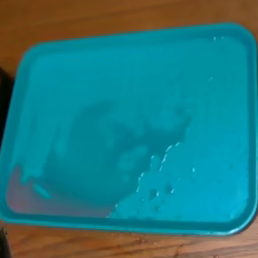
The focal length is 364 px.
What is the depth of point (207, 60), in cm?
54.6
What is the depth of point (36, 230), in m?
0.540
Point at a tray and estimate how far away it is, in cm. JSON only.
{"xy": [119, 81], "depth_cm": 58.0}
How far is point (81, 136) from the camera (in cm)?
56.8
